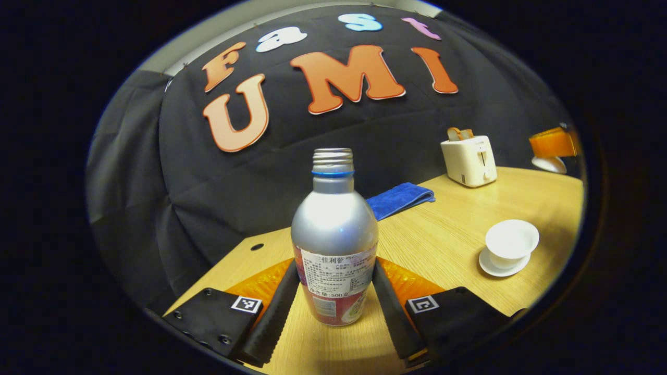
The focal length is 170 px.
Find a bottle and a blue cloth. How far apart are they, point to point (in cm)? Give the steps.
Bottle: pixel (334, 223), depth ≈ 9.1 cm
Blue cloth: pixel (408, 194), depth ≈ 46.3 cm
Difference in the image plane ≈ 22.5 cm
Depth difference = 46.3 − 9.1 = 37.2 cm
Distance = √(difference in the image plane² + depth difference²) = √(22.5² + 37.2²) = 43.5 cm
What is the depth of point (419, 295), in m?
0.073
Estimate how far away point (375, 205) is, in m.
0.478
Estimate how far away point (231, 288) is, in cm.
7.8
